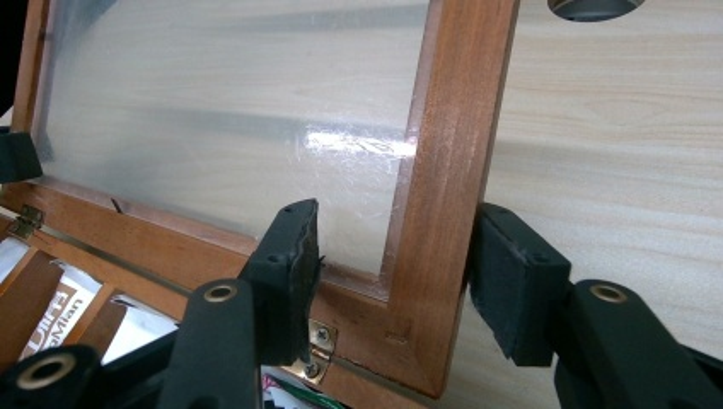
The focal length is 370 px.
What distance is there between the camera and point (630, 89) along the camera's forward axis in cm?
17.1

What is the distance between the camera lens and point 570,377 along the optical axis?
0.07 metres

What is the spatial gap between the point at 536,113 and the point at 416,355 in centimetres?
14.8

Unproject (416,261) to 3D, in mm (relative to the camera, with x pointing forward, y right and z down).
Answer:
(91, 14, 14)

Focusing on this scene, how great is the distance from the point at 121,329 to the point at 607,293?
0.508 feet

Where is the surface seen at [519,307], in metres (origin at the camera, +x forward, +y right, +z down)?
(0.073, 0.032, 0.020)

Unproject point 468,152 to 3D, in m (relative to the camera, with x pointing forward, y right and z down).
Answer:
(0.090, 0.026, -0.013)

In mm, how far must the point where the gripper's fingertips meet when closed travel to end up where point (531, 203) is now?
80

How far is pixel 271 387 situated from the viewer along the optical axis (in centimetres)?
8.8

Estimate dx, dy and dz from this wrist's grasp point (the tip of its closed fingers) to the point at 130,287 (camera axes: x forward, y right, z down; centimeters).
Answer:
(2.4, -9.4, 2.2)

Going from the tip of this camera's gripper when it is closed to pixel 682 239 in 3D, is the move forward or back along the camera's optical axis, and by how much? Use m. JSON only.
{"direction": "forward", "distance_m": 0.021}

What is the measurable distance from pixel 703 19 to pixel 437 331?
0.21 m

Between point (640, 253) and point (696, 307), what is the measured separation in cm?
2.3

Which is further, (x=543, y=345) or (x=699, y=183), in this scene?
(x=699, y=183)

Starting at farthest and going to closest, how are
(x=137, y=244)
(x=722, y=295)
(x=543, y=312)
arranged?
(x=137, y=244) → (x=722, y=295) → (x=543, y=312)

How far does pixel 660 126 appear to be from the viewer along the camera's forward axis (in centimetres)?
15.7

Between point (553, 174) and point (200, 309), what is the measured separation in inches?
6.02

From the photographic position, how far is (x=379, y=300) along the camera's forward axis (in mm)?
91

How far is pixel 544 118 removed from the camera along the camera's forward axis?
178 mm

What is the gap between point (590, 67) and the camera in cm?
18.4

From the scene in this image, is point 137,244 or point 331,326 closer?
point 331,326

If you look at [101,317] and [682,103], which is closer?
[101,317]

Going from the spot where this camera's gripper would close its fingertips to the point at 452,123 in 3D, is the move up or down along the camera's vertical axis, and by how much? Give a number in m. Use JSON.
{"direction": "up", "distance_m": 0.028}

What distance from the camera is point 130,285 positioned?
13.7 cm

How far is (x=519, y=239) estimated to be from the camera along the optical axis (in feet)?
0.26

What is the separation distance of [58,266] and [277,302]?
0.16m

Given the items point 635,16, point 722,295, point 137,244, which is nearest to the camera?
point 722,295
